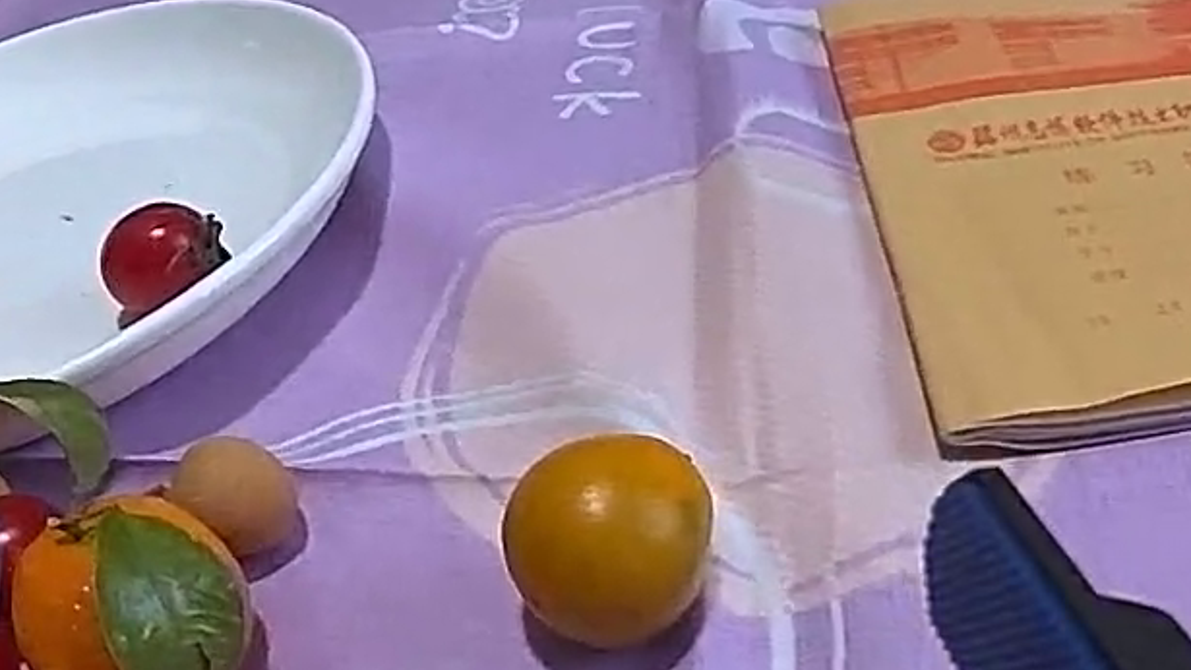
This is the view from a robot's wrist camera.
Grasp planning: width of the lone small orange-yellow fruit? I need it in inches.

about 1.4 inches

